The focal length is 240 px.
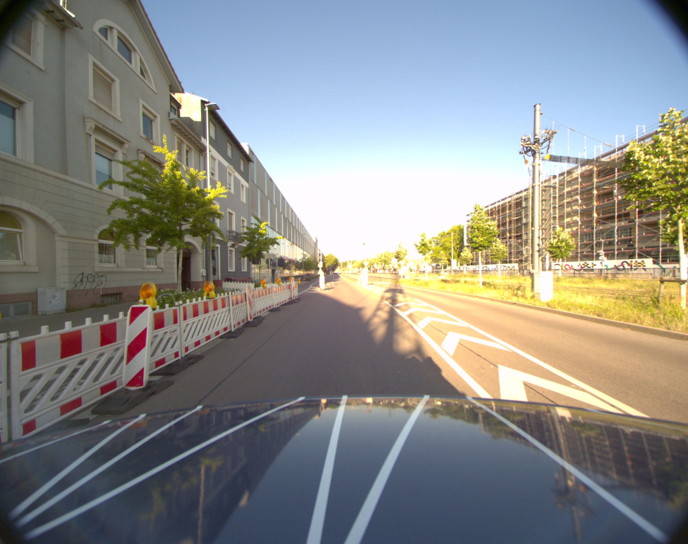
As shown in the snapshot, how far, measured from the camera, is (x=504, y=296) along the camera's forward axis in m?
11.6

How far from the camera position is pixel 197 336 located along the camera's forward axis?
4824mm

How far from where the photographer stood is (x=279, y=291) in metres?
11.4

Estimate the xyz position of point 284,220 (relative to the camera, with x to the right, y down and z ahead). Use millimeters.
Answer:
(-12500, -11039, 49724)

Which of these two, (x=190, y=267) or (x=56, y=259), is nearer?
(x=56, y=259)

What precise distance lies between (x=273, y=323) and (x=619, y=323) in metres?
9.68

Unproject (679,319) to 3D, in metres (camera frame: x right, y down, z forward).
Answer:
(8.49, 1.13, 6.14)

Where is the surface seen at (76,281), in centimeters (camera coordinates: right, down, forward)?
(-1071, 25, 961)

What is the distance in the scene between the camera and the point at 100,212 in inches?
419

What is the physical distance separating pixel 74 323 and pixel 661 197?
18392 mm

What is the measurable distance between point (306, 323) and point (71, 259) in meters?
9.77

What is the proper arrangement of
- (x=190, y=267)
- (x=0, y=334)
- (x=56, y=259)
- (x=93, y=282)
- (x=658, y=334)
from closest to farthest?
(x=658, y=334), (x=0, y=334), (x=56, y=259), (x=93, y=282), (x=190, y=267)

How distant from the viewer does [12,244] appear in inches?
327

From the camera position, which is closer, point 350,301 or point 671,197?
point 671,197

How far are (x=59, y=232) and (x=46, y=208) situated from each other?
902 mm

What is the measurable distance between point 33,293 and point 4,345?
3.99m

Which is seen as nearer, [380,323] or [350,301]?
[380,323]

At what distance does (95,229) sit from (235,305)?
9.08m

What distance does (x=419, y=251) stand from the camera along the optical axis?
1050 inches

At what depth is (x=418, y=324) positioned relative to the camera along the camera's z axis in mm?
7344

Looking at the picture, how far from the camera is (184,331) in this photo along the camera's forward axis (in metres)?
4.35

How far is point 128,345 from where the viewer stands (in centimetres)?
300

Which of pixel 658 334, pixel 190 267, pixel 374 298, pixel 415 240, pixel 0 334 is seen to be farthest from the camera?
pixel 415 240
